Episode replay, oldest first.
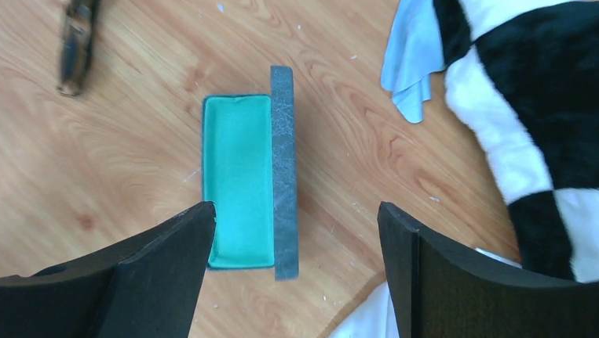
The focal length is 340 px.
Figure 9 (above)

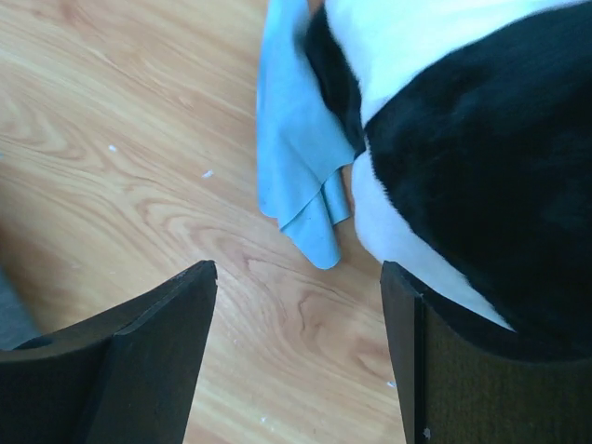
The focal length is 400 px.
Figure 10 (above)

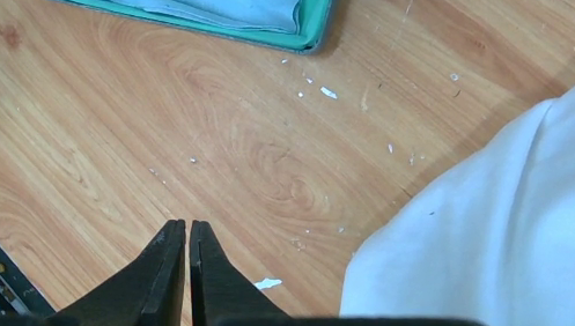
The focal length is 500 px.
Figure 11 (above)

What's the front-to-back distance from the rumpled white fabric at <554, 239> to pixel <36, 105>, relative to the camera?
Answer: 120 mm
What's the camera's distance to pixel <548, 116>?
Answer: 202 mm
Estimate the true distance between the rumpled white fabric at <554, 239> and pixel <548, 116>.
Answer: 58 mm
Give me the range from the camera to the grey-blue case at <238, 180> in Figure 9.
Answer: 323 mm
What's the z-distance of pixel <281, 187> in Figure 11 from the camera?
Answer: 253 mm
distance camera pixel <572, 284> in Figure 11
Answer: 160 mm
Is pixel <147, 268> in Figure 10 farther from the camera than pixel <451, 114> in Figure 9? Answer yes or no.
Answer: no
